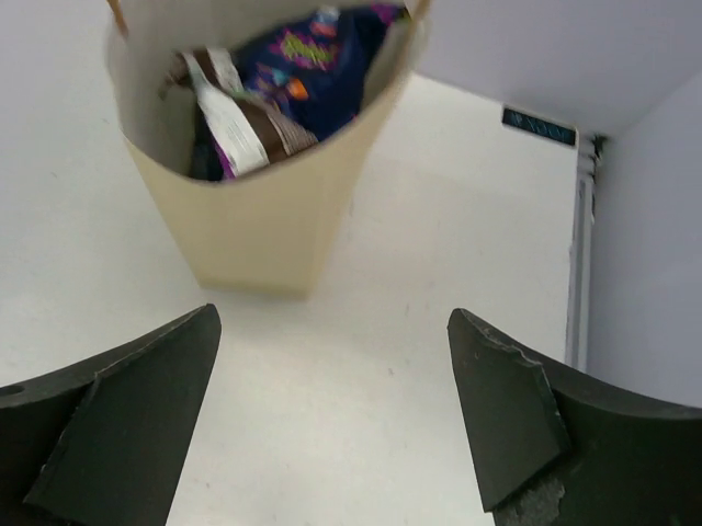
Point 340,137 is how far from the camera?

Around 21.8 cm.

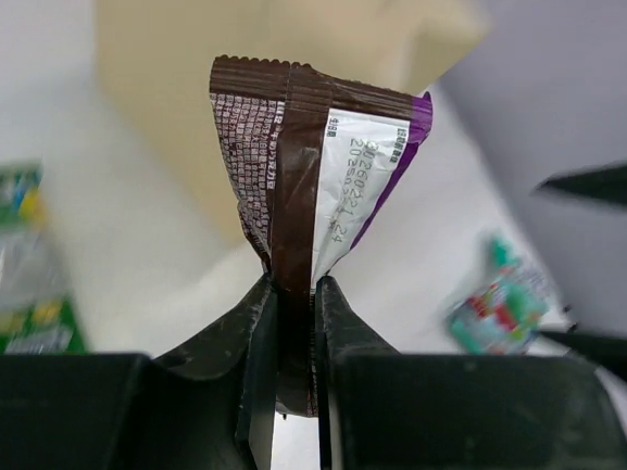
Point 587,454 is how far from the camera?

Around 2.9 cm.

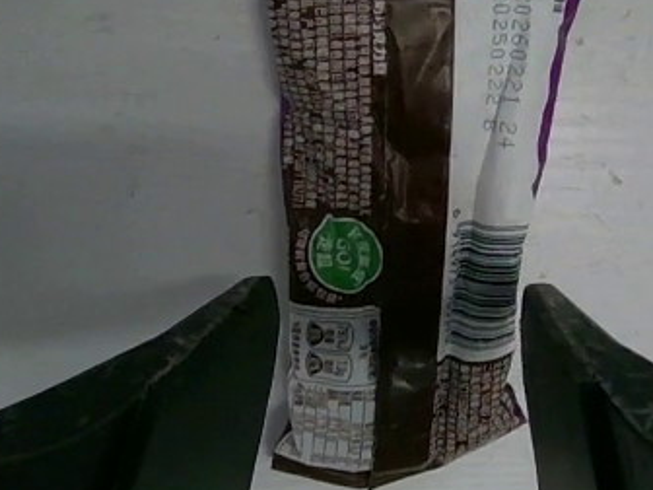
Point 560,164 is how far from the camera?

Around 16.5 cm.

